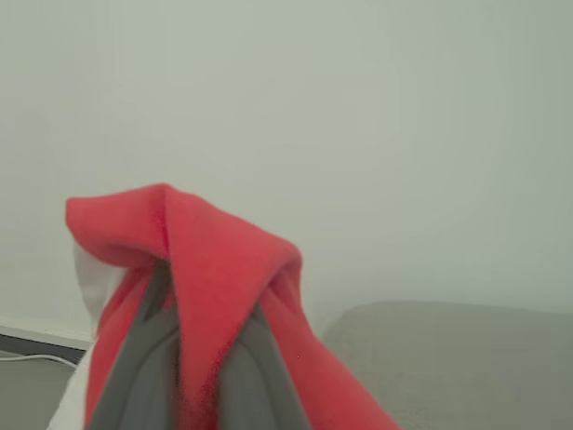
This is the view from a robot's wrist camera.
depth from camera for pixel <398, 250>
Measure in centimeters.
Its depth is about 68.7cm.
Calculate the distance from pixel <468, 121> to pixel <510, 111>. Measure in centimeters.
~4.5cm
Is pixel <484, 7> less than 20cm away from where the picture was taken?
No.
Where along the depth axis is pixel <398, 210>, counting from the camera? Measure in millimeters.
It's about 657mm away.
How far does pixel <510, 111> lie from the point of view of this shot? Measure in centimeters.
Close to 58.5cm.
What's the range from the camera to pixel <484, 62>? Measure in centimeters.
The depth is 56.0cm.
